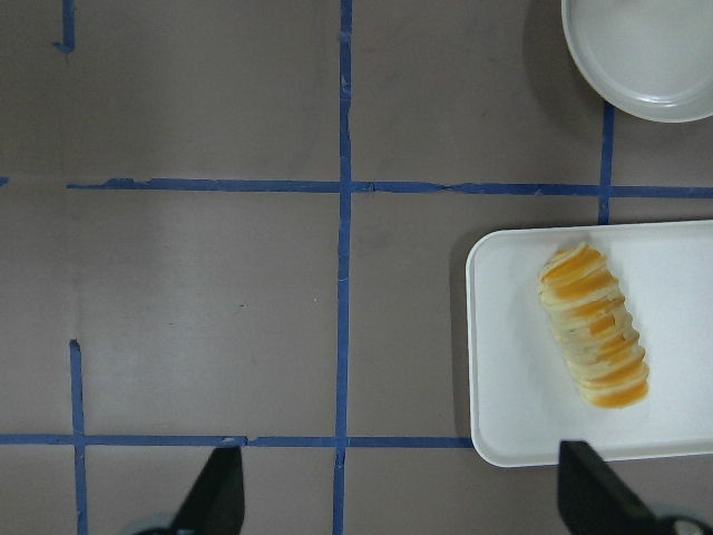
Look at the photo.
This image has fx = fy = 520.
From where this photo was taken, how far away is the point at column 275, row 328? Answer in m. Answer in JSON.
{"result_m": 0.479}
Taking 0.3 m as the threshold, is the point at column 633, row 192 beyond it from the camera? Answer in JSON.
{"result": true}
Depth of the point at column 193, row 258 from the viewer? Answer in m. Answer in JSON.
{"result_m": 0.471}
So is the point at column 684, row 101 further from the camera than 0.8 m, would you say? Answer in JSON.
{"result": false}
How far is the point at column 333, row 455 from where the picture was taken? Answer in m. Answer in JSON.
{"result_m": 0.490}
